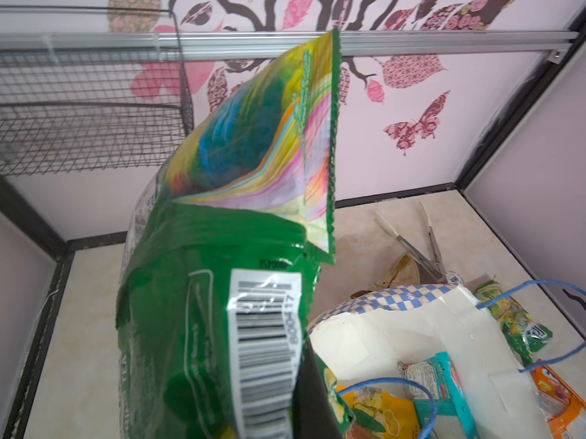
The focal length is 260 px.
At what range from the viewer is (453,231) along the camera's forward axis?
2.482ft

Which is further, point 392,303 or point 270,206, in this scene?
point 392,303

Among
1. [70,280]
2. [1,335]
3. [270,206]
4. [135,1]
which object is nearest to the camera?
[270,206]

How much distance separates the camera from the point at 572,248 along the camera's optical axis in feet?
2.17

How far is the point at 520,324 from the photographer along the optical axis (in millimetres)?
562

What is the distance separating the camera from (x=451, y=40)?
0.51 m

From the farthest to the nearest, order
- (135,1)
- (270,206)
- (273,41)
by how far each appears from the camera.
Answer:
1. (273,41)
2. (135,1)
3. (270,206)

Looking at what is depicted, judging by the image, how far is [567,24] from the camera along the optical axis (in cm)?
56.4

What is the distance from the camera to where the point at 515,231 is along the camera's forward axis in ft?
2.57

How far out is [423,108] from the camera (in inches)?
25.88

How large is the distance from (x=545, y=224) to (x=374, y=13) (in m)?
0.69

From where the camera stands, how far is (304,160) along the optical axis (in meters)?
0.07

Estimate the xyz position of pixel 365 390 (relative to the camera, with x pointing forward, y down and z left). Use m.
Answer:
(0.489, 0.287, -0.130)

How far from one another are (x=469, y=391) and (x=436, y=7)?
60.1cm

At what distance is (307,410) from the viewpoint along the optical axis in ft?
0.21

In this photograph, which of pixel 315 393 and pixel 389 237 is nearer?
pixel 315 393

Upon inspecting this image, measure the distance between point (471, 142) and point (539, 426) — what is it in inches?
28.52

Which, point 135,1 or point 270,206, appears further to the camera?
point 135,1

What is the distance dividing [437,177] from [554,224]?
307 mm

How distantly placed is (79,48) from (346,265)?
62.6 cm

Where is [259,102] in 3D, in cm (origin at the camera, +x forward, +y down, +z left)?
(7.9, -3.5, 1.0)

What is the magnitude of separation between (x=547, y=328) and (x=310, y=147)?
0.78 metres

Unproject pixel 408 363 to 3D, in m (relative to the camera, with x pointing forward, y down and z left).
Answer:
(0.498, 0.247, -0.213)
